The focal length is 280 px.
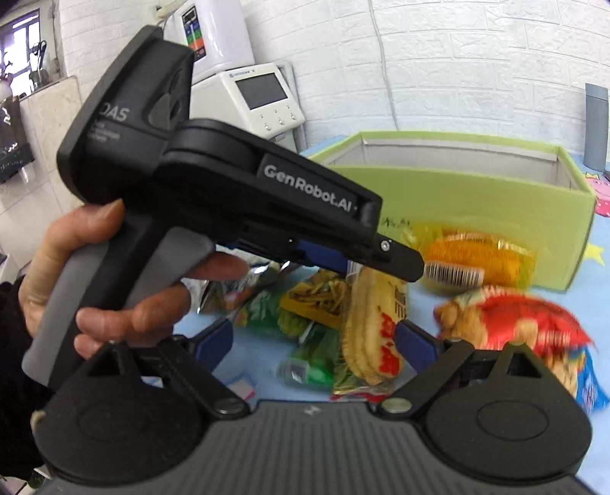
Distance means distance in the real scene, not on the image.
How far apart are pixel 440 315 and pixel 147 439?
0.633 ft

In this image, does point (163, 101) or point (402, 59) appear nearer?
point (163, 101)

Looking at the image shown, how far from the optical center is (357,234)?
97 millimetres

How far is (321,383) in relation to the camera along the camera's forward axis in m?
0.164

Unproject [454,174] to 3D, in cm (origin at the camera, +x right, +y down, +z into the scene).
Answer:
(11.0, -5.5, 18.5)

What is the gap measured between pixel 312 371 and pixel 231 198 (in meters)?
0.122

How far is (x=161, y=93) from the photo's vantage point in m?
0.103

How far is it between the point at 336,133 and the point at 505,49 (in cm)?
55.7

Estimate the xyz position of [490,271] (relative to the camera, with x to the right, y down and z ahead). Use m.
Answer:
(0.123, 0.015, 0.161)

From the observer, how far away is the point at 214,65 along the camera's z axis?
64.5cm

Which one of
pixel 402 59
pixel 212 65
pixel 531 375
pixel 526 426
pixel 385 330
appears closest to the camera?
pixel 526 426

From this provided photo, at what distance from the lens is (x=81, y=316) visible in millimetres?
101

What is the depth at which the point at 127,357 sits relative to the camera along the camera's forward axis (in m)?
0.069

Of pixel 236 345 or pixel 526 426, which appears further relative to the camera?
pixel 236 345

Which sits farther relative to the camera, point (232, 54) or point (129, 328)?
point (232, 54)

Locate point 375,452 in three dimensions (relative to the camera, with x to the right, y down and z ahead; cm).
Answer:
(1.2, 3.7, 4.1)

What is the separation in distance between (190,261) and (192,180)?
5.0 centimetres

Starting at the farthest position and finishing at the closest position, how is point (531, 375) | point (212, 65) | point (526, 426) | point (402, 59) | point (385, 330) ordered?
point (212, 65)
point (402, 59)
point (385, 330)
point (531, 375)
point (526, 426)

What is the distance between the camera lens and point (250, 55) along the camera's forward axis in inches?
27.91

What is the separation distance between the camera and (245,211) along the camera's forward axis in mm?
105

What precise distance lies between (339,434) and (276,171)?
7.4 cm

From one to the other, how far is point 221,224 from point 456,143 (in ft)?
1.032

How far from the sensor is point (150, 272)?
11.9 cm
